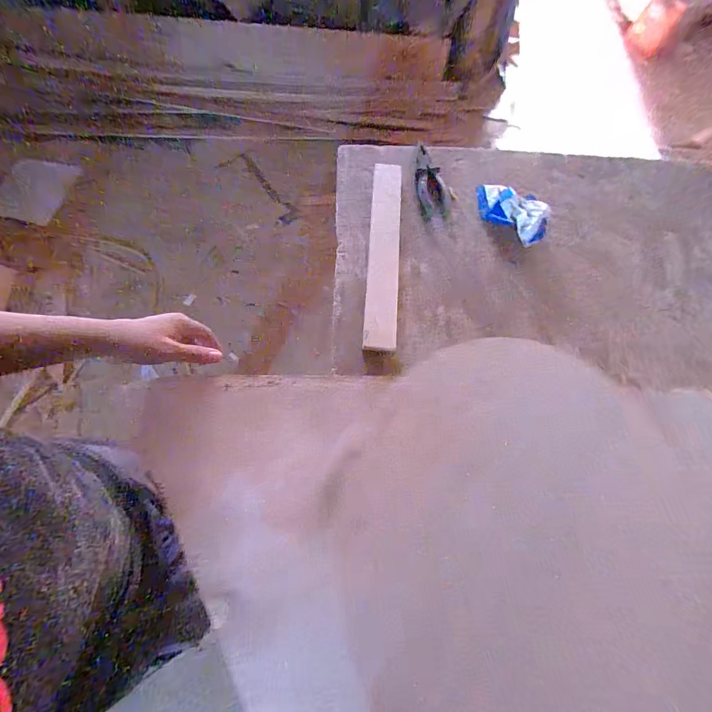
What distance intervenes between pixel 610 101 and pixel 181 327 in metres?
2.389

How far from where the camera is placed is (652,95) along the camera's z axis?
171.9 cm

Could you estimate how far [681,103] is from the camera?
5.482 ft

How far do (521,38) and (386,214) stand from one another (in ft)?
6.153

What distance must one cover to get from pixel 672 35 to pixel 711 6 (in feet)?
0.426

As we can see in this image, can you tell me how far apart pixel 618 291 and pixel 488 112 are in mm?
1513

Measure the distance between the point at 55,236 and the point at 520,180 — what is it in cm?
74.8

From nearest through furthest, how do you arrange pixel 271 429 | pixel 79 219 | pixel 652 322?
pixel 79 219 < pixel 271 429 < pixel 652 322

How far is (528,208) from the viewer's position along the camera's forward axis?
59.8 centimetres

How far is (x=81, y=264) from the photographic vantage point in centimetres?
40.6

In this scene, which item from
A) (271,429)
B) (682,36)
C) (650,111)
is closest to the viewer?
(271,429)

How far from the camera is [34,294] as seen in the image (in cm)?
39.9

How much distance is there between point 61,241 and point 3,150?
0.322 ft

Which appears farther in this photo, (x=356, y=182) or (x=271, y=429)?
(x=356, y=182)

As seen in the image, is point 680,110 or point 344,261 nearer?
point 344,261

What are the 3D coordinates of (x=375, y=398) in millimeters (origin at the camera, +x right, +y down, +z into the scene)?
(30, 64, 530)

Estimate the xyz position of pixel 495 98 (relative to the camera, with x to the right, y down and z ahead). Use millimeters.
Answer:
(678, -1253, 1691)

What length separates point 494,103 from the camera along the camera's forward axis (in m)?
1.707

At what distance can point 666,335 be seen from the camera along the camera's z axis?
0.574m

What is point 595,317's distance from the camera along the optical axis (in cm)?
59.6

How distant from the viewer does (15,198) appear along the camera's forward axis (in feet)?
1.092

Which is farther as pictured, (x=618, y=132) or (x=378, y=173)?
(x=618, y=132)

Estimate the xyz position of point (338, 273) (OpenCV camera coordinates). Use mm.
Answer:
(-30, -144, 605)
